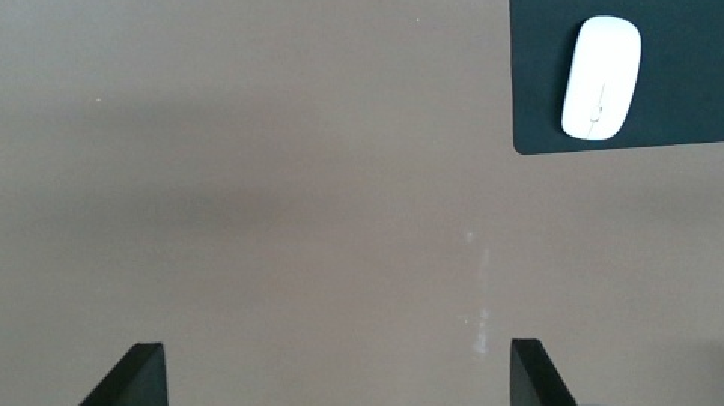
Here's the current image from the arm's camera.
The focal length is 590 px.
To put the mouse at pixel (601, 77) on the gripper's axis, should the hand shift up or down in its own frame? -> Up.
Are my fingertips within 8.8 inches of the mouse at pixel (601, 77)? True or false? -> False.
